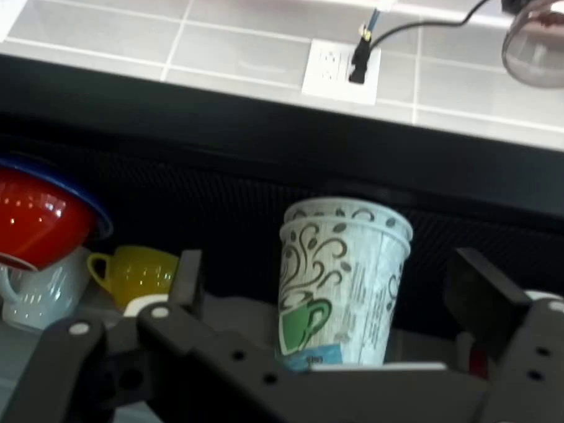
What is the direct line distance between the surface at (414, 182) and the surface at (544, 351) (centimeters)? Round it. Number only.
18
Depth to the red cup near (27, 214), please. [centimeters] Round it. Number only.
31
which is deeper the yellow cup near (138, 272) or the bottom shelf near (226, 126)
yellow cup
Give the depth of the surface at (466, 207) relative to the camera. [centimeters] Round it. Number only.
28
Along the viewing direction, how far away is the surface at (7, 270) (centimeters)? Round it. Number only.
45
